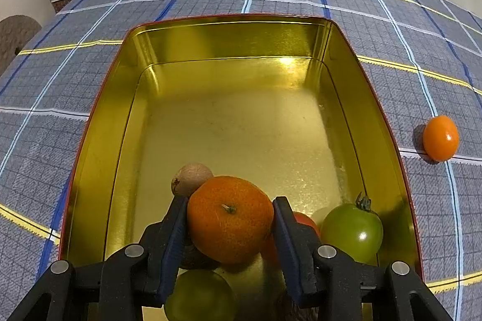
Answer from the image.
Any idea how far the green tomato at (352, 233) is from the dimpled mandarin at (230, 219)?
7 centimetres
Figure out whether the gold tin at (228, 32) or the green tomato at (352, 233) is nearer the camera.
the green tomato
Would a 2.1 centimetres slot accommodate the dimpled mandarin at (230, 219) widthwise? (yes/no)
no
